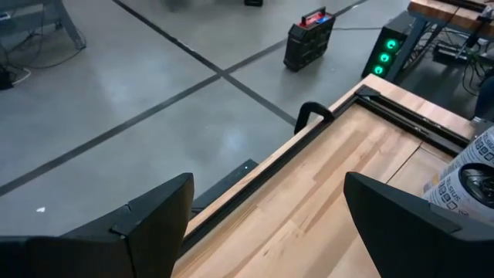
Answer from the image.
* **tool-frame up/down offset to the can near [461, 195]:** 8.0 centimetres down
* **left/right shift for the can near [461, 195]:** 20.2 centimetres right
* **depth of the can near [461, 195]:** 24.7 centimetres
